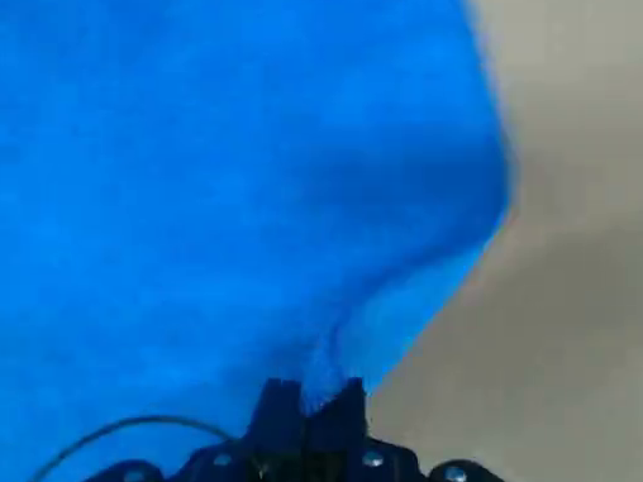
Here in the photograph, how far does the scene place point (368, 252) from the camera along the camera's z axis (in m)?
0.202

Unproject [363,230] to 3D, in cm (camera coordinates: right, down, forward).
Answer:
(1.7, -0.4, 19.9)

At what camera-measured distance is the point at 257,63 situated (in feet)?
0.615

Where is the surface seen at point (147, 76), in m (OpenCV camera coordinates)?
(-0.068, -0.064, 0.195)

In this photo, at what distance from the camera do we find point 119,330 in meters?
0.228

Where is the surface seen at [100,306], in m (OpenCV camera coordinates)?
(-0.100, 0.030, 0.226)

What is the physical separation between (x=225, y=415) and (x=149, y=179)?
0.115 m

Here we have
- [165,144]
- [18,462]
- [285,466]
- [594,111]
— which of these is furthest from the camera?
[18,462]

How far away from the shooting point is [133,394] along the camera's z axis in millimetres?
237

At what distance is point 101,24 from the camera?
192 millimetres

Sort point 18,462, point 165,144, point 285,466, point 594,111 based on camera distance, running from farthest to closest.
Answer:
point 18,462
point 165,144
point 594,111
point 285,466

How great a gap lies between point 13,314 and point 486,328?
21.6 centimetres

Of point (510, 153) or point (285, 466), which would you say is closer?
point (285, 466)

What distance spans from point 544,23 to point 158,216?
0.550 feet

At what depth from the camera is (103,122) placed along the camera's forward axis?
0.663 ft

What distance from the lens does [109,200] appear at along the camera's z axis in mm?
211

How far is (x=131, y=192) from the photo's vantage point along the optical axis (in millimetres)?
209

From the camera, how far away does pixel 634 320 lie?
7.69 inches

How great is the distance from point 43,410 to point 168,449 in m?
0.066

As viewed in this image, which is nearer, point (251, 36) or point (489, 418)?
point (251, 36)

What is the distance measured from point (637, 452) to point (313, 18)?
232 millimetres

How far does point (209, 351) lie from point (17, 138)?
0.396ft

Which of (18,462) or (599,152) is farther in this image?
(18,462)
